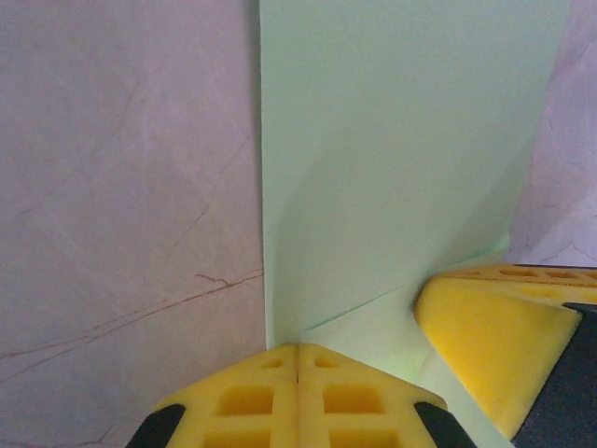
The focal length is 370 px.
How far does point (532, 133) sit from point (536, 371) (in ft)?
0.241

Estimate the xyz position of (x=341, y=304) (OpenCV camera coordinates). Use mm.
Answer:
(13, 21, 96)

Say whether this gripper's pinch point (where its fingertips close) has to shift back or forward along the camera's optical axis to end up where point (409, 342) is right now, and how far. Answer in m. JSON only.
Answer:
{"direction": "forward", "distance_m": 0.029}

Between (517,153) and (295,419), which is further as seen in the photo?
(517,153)

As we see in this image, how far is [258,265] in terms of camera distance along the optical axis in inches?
3.04

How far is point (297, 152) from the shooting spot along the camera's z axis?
0.237 ft

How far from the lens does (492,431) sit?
206 mm

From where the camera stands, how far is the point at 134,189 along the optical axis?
0.193ft

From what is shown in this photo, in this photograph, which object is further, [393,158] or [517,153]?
[517,153]

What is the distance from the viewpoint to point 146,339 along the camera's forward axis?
0.228 feet

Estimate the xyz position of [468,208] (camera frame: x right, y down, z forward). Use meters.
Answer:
(0.054, -0.005, 0.111)

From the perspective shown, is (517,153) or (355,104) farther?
(517,153)

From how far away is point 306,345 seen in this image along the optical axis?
87 mm

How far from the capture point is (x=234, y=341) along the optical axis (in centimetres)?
8.1

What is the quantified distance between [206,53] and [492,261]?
4.78 inches

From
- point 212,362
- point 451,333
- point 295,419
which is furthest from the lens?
point 451,333

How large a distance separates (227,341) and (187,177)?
3.8 centimetres

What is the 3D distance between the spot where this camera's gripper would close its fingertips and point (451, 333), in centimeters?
4.4

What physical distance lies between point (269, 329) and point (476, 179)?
7.4cm

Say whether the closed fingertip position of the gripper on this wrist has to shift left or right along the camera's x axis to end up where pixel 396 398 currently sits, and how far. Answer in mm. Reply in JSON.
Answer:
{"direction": "right", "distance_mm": 18}

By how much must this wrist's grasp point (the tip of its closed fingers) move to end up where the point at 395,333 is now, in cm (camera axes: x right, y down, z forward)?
(3.2, -0.1, 2.3)

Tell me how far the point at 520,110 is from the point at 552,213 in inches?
2.33

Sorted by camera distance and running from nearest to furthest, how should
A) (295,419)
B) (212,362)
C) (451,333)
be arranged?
(295,419) → (212,362) → (451,333)

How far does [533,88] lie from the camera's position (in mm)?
107

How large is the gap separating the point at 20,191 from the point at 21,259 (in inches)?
0.41

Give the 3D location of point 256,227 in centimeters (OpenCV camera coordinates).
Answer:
(-0.7, 0.0, 7.3)

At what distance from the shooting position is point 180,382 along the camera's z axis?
7.7 cm
